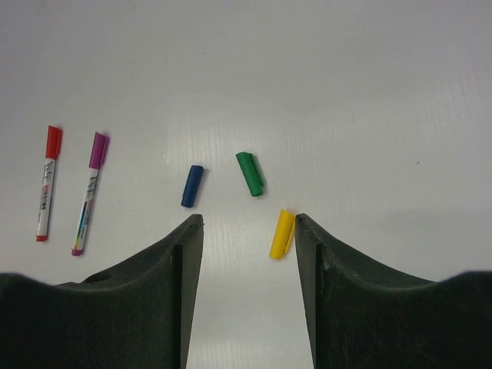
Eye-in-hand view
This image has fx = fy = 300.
closer to fingertips, the purple-capped pen at (100, 146) vs the red-capped pen at (54, 142): purple-capped pen
